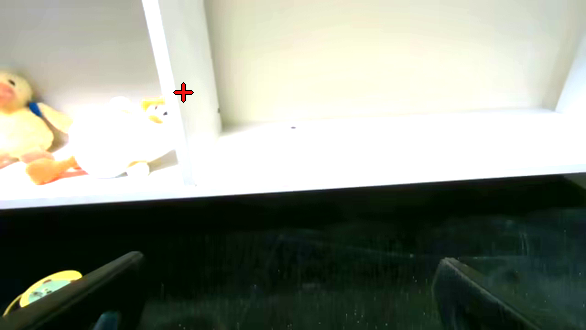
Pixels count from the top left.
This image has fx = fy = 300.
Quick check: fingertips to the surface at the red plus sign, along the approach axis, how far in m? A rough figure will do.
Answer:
0.22
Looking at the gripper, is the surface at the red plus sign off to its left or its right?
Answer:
left
